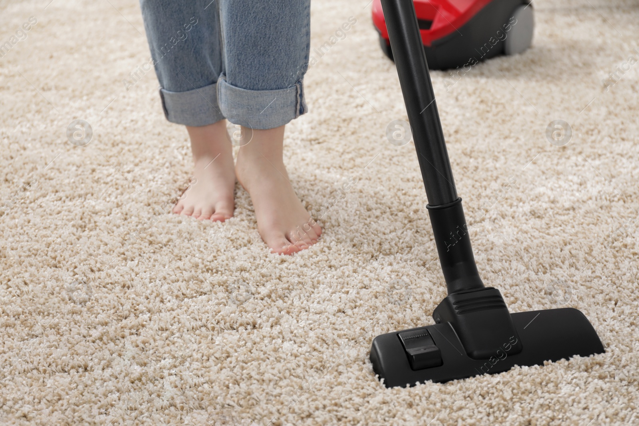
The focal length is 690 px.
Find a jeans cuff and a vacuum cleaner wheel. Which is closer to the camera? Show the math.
Jeans cuff: at (260, 105), depth ≈ 96.6 cm
Vacuum cleaner wheel: at (520, 31), depth ≈ 163.8 cm
Compare the depths: 96.6 < 163.8
Closer: jeans cuff
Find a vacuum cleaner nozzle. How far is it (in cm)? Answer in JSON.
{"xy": [505, 352], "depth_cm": 82.2}
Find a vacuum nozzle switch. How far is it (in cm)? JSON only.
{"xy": [420, 349], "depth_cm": 81.9}
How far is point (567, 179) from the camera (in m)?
1.188
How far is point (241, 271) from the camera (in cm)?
100.0
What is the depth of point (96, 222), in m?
1.105
